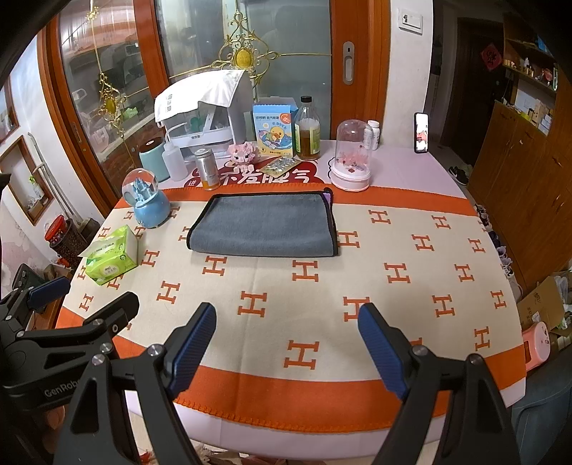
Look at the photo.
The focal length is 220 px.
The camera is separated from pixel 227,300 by 366 millimeters.
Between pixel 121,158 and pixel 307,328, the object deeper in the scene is pixel 121,158.
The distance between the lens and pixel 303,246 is 401 millimeters.
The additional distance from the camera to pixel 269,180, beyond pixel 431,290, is 239 millimeters.
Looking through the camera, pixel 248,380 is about 279 millimeters away.
